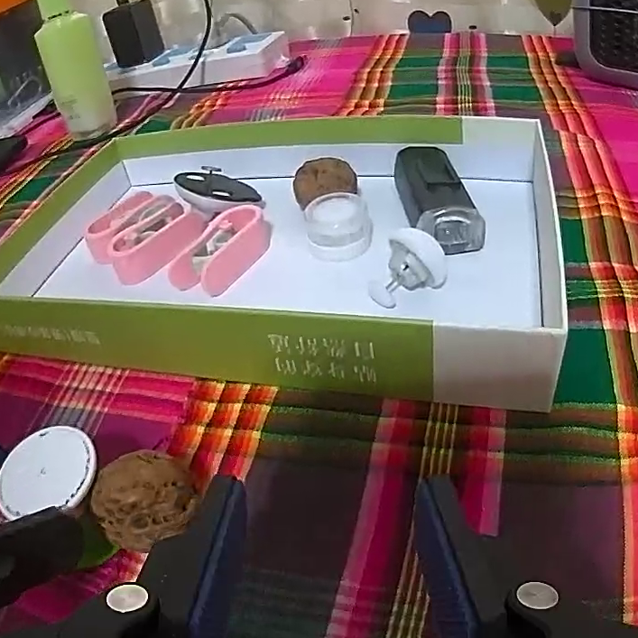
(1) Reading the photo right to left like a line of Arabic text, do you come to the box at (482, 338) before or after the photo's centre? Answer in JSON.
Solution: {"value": "before"}
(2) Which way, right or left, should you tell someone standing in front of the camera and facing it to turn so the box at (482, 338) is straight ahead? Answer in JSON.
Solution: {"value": "left"}
